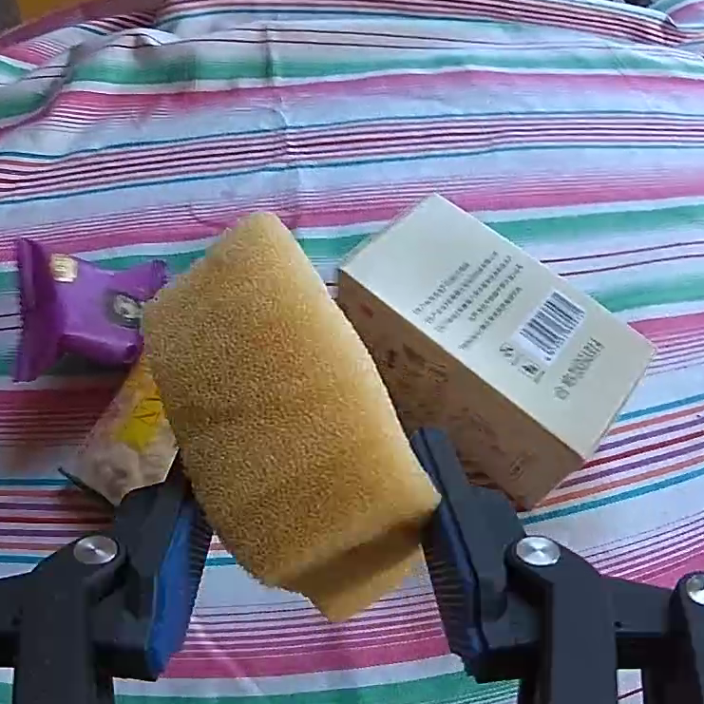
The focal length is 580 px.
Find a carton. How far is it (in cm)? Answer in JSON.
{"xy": [499, 342], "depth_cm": 16.7}
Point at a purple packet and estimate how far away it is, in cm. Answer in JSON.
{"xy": [85, 313], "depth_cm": 19.9}
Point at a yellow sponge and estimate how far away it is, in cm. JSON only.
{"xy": [280, 399], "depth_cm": 9.3}
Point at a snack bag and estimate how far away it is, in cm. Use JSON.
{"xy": [133, 442], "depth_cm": 17.9}
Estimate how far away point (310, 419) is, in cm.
9.1
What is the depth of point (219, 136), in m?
0.302
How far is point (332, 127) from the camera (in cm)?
30.2
